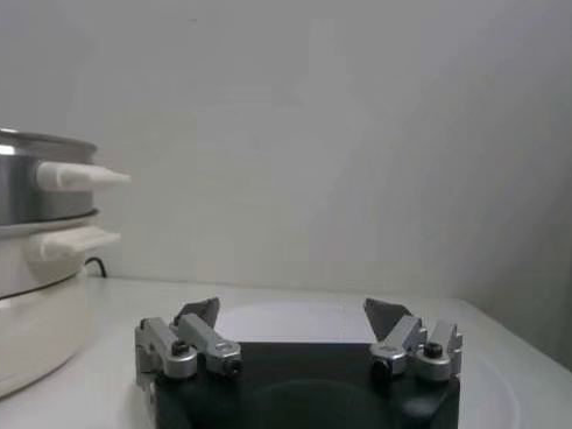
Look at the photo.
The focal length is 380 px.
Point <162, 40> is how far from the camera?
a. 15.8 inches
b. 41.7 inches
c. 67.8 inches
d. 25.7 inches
d
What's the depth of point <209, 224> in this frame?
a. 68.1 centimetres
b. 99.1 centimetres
a
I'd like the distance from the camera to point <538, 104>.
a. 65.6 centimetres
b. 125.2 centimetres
a
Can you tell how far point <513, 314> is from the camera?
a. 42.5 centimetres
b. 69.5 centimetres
b
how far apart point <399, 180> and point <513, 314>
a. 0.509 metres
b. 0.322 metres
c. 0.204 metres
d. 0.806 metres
b
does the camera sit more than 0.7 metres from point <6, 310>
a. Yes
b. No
b
